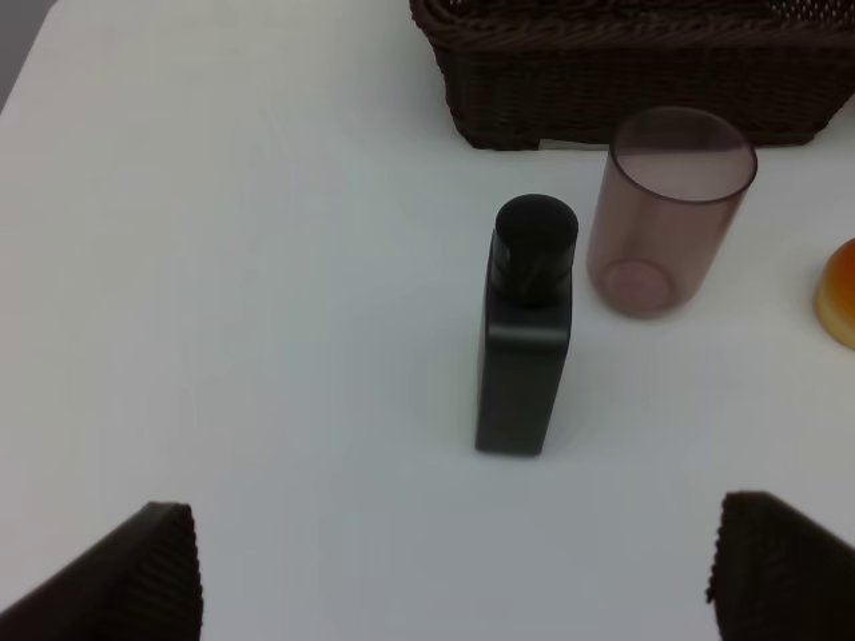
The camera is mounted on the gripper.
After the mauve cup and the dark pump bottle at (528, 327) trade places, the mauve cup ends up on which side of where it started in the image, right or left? left
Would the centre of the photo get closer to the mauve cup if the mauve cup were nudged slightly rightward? no
